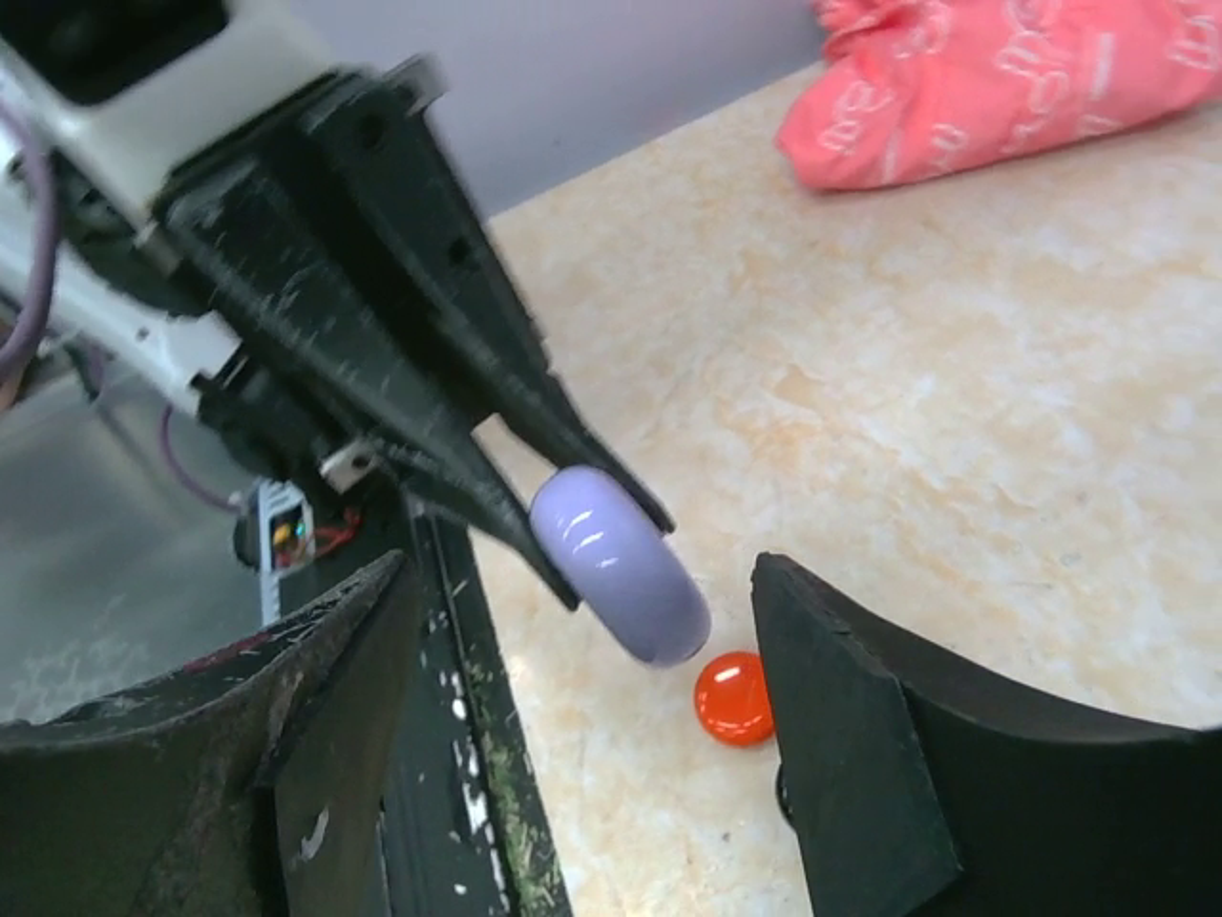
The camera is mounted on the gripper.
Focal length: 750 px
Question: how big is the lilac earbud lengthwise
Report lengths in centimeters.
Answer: 4.7 cm

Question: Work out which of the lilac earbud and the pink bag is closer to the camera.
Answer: The lilac earbud

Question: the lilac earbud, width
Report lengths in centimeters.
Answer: 2.0 cm

